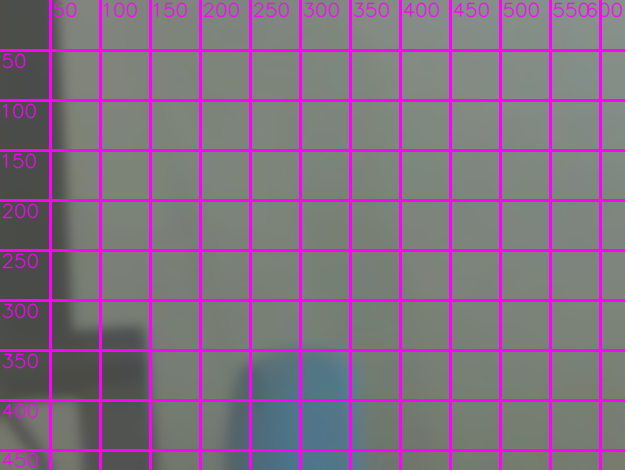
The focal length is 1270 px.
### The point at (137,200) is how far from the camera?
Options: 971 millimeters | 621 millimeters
621 millimeters

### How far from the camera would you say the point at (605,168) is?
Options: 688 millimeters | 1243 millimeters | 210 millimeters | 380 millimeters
688 millimeters

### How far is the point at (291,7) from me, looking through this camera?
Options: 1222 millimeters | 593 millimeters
593 millimeters

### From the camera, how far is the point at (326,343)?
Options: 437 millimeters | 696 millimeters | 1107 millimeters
696 millimeters

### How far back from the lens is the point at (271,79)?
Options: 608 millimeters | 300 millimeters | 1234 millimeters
608 millimeters

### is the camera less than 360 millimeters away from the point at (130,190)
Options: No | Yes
No

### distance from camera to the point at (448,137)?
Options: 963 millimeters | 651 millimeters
651 millimeters

